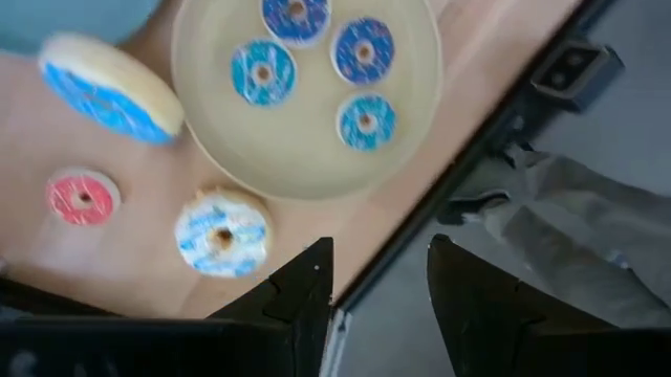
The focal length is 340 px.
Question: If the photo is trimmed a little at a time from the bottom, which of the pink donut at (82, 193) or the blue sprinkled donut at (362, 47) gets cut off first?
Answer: The pink donut

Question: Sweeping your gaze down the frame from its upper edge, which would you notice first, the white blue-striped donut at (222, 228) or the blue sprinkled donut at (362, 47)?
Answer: The blue sprinkled donut

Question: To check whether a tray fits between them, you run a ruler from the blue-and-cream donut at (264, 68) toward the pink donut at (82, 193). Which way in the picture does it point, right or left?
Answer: Left

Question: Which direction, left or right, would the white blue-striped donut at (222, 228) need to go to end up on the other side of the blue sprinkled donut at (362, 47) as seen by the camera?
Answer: Right

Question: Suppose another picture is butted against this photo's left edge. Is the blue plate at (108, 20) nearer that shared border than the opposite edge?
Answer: Yes

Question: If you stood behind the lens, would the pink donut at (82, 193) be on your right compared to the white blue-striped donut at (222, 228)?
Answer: No

